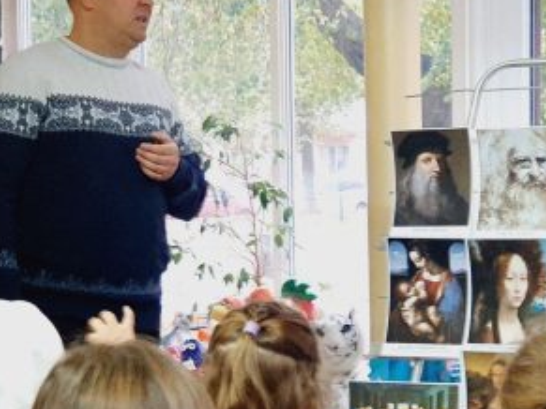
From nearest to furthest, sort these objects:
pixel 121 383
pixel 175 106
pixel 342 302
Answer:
pixel 121 383
pixel 175 106
pixel 342 302

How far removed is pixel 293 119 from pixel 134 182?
4.78 feet

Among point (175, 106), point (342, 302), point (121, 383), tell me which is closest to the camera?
point (121, 383)

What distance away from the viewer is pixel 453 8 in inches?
146

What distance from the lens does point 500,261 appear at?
2644 millimetres

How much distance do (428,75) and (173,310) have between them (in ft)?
5.25

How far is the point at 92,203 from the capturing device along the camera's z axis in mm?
3110

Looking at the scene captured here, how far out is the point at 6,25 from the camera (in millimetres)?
5794

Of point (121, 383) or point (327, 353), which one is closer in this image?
point (121, 383)

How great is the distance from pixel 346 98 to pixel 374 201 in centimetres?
98

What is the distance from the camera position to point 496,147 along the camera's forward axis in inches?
107

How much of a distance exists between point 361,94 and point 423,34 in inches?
18.7

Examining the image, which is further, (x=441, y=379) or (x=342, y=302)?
(x=342, y=302)

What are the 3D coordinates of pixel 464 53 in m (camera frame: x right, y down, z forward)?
(0.52, -0.41, 3.67)

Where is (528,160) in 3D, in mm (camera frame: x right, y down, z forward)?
(508, -87, 2673)

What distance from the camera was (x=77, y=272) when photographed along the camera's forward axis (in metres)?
3.13

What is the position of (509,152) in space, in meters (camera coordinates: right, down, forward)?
(0.47, -0.10, 2.69)

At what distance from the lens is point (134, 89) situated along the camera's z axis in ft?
10.6

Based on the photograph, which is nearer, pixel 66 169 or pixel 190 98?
pixel 66 169

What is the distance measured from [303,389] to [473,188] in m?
0.70

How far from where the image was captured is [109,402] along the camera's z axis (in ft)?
4.70

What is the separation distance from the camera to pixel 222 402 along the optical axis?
2.18 meters

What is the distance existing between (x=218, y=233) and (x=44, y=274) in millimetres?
1639
